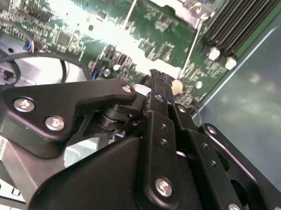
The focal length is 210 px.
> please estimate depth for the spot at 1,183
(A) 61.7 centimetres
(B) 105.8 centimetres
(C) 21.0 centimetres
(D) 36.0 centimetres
C
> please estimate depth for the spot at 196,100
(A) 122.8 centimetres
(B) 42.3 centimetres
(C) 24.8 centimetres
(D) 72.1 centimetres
C
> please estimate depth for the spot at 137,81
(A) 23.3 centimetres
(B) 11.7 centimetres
A
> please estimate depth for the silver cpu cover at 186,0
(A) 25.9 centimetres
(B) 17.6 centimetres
B
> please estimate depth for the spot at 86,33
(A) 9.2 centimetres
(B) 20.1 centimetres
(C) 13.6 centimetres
B
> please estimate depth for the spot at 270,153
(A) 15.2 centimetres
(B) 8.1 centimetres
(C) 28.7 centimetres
C
